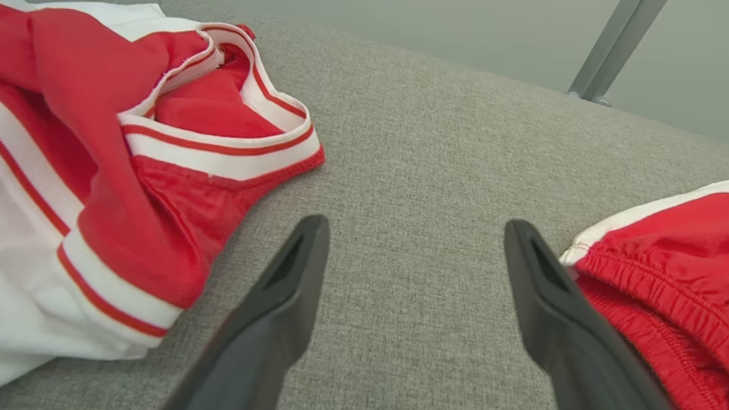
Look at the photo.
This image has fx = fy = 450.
Question: Tell me the distance from the viewpoint to the jersey at column 5, row 170. I need it in mm.
Answer: 152

Question: How far back from the lens is the spot at column 127, row 230 in mm?
Answer: 127

Question: Let me know whether the spot at column 407, row 270 is farther from the camera than 130 millimetres.
Answer: Yes

Question: Which is the closer of the two, the spot at column 658, row 154 or the spot at column 474, row 47?
Answer: spot at column 658, row 154

